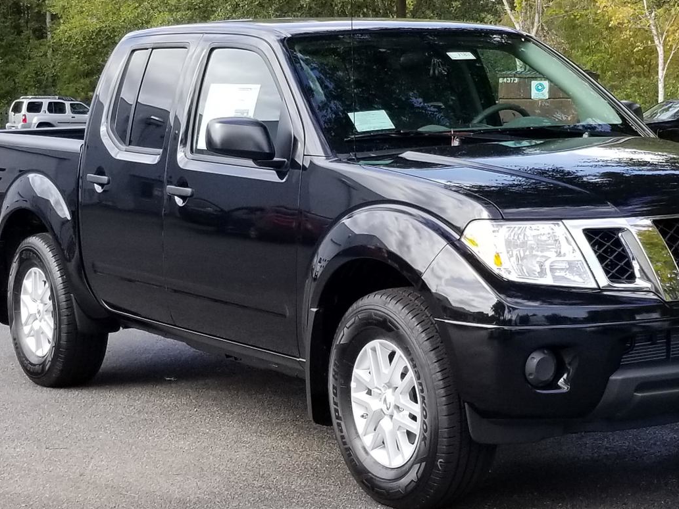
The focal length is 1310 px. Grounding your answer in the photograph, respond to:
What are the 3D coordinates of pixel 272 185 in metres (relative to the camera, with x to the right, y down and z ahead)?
(-0.28, -0.29, 5.45)

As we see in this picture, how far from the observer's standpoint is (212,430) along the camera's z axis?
6.26 meters

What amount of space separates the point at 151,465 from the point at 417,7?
131 ft

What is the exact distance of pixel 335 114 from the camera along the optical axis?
17.9ft

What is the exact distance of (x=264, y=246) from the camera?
5.45m

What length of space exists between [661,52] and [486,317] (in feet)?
135

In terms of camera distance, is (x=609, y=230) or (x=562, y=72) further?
(x=562, y=72)

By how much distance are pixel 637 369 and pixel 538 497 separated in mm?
902

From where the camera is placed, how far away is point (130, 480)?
5395 millimetres

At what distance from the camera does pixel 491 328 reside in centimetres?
435

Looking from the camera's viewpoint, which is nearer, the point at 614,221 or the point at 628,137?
the point at 614,221

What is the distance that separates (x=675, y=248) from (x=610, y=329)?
0.41 m

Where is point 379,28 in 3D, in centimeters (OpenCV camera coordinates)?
(18, -103, 596)

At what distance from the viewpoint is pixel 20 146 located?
7.39m

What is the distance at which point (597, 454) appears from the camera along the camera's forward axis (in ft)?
18.6

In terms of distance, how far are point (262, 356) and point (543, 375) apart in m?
1.65

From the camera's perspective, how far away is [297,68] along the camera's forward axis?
5601mm

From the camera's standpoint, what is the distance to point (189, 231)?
19.3 ft

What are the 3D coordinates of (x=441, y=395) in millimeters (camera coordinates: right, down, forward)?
(355, 491, 4541)

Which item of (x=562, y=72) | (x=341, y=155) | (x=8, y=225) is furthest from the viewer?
(x=8, y=225)

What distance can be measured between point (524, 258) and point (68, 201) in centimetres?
319

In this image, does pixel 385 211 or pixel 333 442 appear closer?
pixel 385 211

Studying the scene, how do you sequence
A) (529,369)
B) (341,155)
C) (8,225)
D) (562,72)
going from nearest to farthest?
(529,369)
(341,155)
(562,72)
(8,225)
